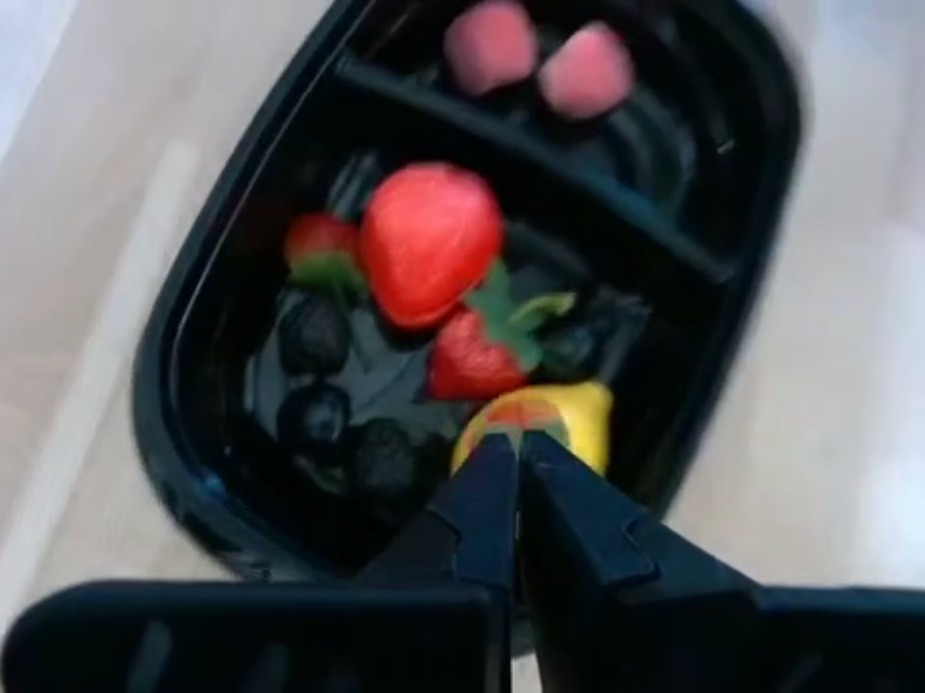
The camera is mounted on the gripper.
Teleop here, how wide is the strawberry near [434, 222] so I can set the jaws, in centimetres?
About 4.8 cm.
